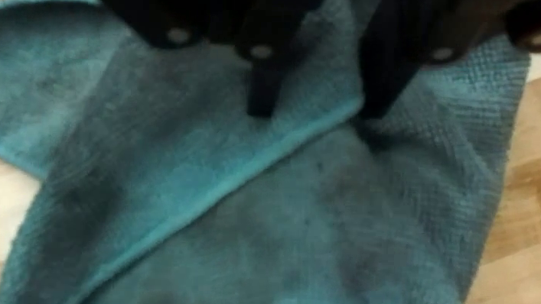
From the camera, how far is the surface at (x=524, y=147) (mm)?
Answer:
210
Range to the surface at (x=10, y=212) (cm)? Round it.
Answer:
18
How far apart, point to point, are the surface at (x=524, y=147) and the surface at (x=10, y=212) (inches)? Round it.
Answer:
7
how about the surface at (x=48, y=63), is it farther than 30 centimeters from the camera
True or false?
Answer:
False.
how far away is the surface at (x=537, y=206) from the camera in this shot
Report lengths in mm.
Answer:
210
